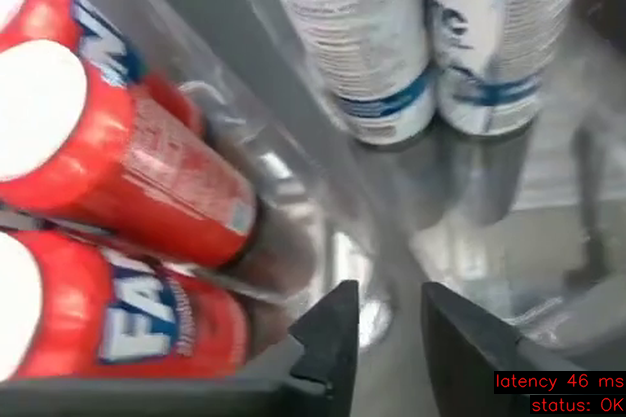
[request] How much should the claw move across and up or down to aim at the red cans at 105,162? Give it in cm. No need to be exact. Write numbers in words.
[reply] Nine centimetres to the left, three centimetres up.
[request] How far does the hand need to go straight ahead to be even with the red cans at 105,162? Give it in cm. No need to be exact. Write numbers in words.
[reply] Four centimetres.
